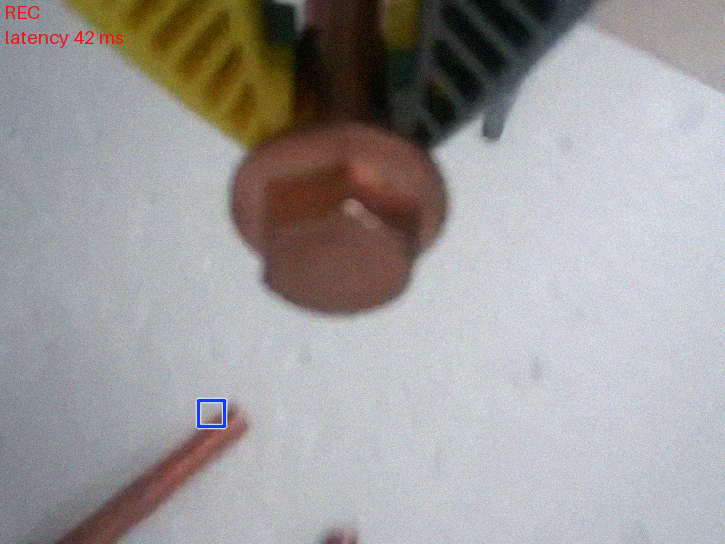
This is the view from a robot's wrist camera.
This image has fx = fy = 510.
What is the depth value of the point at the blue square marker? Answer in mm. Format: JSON {"answer_mm": 298}
